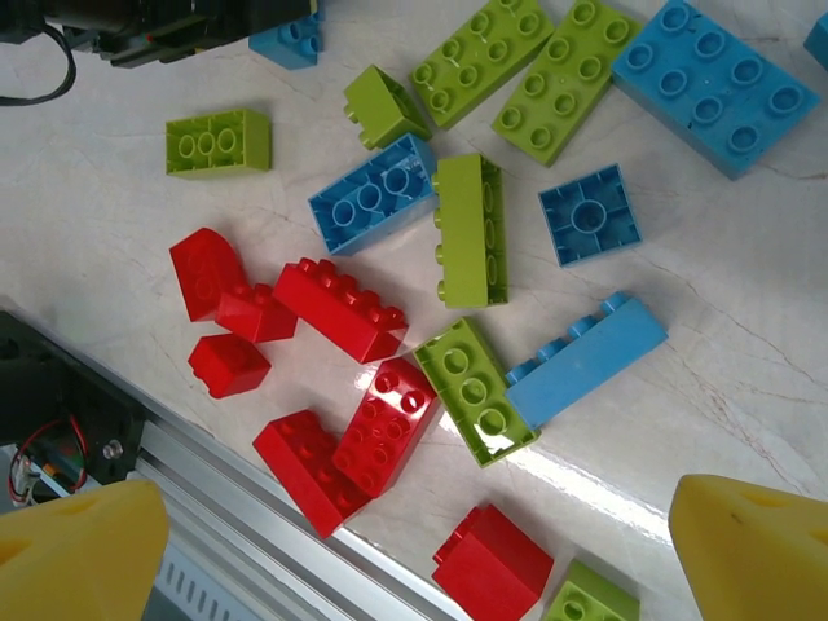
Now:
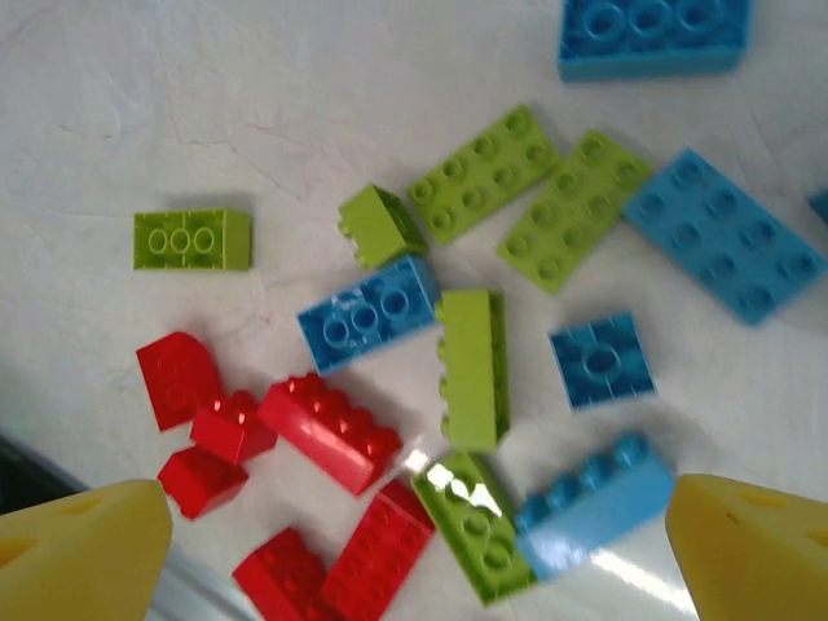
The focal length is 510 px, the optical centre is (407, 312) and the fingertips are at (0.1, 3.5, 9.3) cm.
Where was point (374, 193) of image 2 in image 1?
[375, 74]
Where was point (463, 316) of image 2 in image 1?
[457, 181]
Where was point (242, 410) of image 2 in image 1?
[261, 294]
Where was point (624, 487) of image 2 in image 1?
[608, 331]
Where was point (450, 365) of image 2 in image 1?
[445, 232]
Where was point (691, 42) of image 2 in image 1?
out of view
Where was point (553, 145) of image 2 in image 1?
[545, 13]
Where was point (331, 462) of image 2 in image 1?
[340, 334]
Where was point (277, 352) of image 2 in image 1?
[295, 246]
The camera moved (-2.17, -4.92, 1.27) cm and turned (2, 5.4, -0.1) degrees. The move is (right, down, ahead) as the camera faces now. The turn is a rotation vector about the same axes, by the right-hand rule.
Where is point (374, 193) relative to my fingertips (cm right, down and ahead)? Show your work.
In image 1: (375, 74)
Lens distortion: small
Corrected for the turn = (375, 74) rotated by (-2, -5.4, 0.1) degrees = (328, 93)
Shift in y = 93 − 193 = -100 px
Pixels from centre = 93 − 312 = -219 px
Depth = (focal length × move down − pixels from centre × move ahead) / shift = (510 × (-4.92) − (-219) × 1.27) / (-100) = (-2509.2 − (-278.13)) / (-100) = -2231.07 / (-100) = 22.3 cm
Right of the camera = (x − centre x) × depth / focal length = (374 − 407) × 22.3 / 510 = -1.4 cm
Down from the camera = (y − centre y) × depth / focal length = (193 − 312) × 22.3 / 510 = -5.2 cm
From the fingertips = (right, down, depth) − fingertips = (-1.4, -5.2, 22.3) − (0.1, 3.5, 9.3) = (-1.5, -8.7, 13.0) cm
Would closing now pinch that exact spot? no
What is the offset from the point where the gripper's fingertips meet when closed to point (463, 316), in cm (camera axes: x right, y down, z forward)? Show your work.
In image 1: (457, 181)
Lens distortion: small
Corrected for the turn = (457, 181) rotated by (-2, -5.4, 0.1) degrees = (409, 200)
Shift in y = 200 − 316 = -116 px
Pixels from centre = 200 − 312 = -112 px
Depth = (focal length × move down − pixels from centre × move ahead) / shift = (510 × (-4.92) − (-112) × 1.27) / (-116) = (-2509.2 − (-142.24)) / (-116) = -2366.96 / (-116) = 20.4 cm
Right of the camera = (x − centre x) × depth / focal length = (463 − 407) × 20.4 / 510 = 2.2 cm
Down from the camera = (y − centre y) × depth / focal length = (316 − 312) × 20.4 / 510 = 0.2 cm
From the fingertips = (right, down, depth) − fingertips = (2.2, 0.2, 20.4) − (0.1, 3.5, 9.3) = (2.1, -3.3, 11.1) cm
Would closing now pinch that exact spot? no
